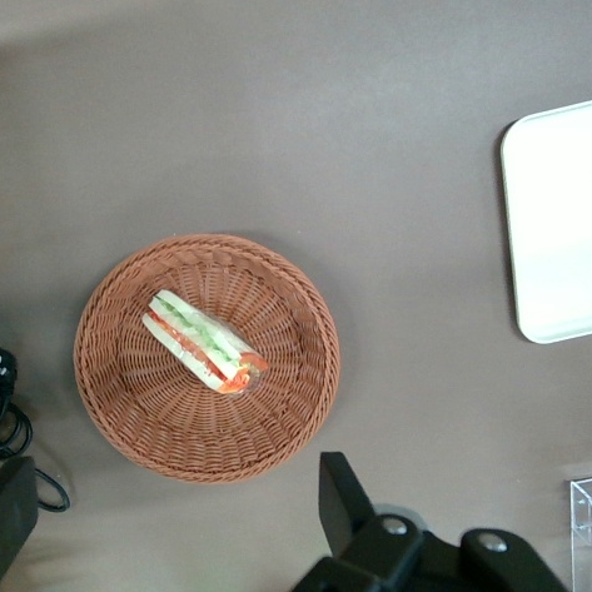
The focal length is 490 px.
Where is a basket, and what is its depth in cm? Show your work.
Pixel: (127, 418)
Opposite edges: (74, 358), (339, 358)
Span in the image = 339 - 74 = 265 px
True span ≈ 29.3 cm
Distance from the camera = focal length * true span / span in the image = 490 * 29.3 / 265 = 54.2 cm
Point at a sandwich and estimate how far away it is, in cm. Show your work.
Pixel: (200, 342)
Opposite edges: (182, 363), (218, 322)
Span in the image = sqrt((218 - 182)^2 + (363 - 322)^2) = 55 px
True span ≈ 5.4 cm
Distance from the camera = focal length * true span / span in the image = 490 * 5.4 / 55 = 48.1 cm
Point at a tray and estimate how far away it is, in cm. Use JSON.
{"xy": [571, 217], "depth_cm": 54.8}
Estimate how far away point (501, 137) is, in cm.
53.1
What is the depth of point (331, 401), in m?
0.549
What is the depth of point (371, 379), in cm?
59.9
